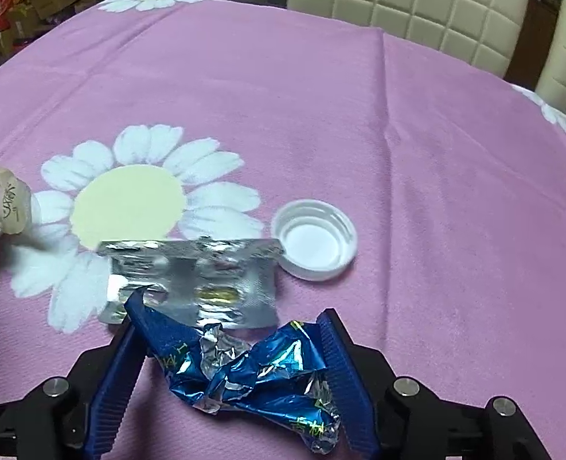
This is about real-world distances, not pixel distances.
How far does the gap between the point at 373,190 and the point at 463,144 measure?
0.114m

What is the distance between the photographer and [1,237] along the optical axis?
0.468 feet

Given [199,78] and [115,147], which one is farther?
[199,78]

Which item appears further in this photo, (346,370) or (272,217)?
(272,217)

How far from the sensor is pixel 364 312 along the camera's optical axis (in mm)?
152

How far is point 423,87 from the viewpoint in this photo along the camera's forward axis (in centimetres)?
29.9

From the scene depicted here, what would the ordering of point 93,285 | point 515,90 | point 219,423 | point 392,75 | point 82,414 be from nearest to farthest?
point 82,414, point 219,423, point 93,285, point 392,75, point 515,90

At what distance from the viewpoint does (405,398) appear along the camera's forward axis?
0.071 metres

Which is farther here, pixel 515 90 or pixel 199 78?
pixel 515 90

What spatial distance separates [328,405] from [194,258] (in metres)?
0.082

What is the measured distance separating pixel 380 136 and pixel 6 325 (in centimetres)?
24.7

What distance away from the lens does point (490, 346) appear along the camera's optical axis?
0.150m

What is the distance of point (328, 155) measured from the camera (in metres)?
0.212

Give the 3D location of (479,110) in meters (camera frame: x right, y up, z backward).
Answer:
(0.197, 0.115, -0.296)

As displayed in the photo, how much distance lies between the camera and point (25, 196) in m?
0.125

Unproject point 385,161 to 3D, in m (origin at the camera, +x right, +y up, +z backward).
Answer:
(0.066, 0.043, -0.218)

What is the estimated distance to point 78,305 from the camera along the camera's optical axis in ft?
0.431

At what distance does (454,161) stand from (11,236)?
11.25 inches

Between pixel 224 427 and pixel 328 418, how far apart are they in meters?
0.041

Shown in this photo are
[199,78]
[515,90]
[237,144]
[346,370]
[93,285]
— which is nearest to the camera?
[346,370]

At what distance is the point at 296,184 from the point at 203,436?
13.4 centimetres

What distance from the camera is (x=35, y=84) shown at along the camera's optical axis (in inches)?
9.12

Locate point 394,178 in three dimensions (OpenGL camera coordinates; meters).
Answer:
(0.069, 0.031, -0.209)
